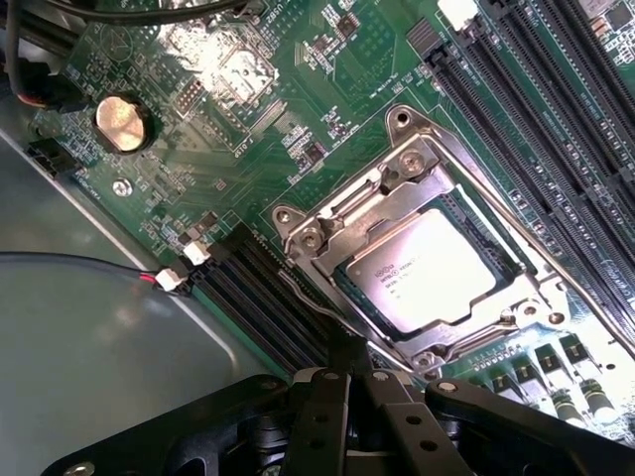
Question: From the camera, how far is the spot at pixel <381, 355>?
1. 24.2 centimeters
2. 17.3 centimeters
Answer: 2. 17.3 centimeters

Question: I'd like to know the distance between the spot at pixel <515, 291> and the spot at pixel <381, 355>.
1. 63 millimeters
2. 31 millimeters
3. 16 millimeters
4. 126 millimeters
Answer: 1. 63 millimeters

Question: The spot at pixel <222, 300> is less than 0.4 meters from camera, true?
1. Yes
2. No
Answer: 1. Yes

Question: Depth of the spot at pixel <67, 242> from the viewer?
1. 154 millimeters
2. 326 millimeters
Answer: 1. 154 millimeters

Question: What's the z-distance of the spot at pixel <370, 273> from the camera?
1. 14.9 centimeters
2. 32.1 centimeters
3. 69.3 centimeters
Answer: 1. 14.9 centimeters

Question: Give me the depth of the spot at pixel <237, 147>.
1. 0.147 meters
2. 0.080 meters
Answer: 1. 0.147 meters

